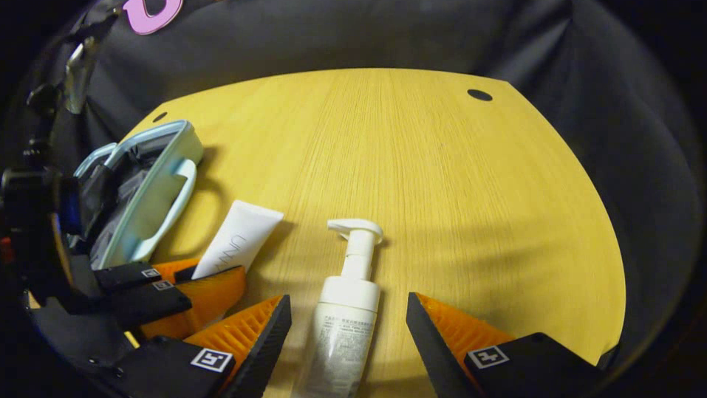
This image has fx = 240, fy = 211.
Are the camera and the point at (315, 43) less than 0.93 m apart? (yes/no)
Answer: yes
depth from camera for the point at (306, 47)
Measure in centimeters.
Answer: The point at (306, 47) sits 47.8 cm from the camera.
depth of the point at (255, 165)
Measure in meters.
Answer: Along the camera's viewing axis, the point at (255, 165) is 0.313 m out.
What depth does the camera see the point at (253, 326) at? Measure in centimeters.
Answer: Along the camera's viewing axis, the point at (253, 326) is 10.0 cm out.
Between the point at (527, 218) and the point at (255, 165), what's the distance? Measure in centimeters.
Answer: From the point at (527, 218) to the point at (255, 165) it is 36.0 cm.
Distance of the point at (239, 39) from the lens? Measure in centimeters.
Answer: The point at (239, 39) has a depth from the camera of 43.4 cm.
